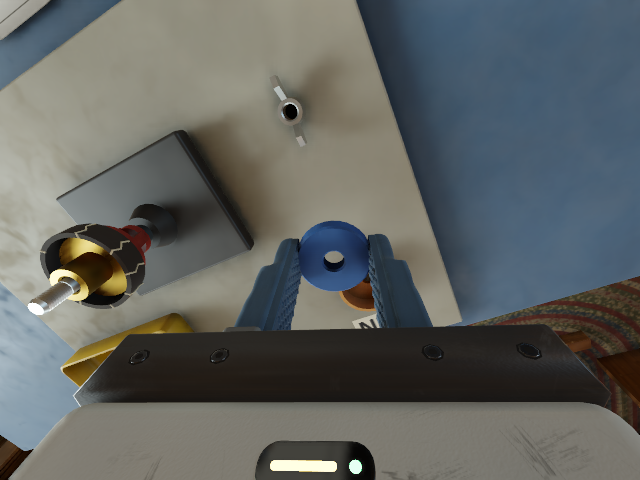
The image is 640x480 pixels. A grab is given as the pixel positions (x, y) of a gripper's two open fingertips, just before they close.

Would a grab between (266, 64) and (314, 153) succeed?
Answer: Yes

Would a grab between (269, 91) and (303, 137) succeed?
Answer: No

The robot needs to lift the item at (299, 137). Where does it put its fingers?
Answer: [[266, 116], [319, 105]]

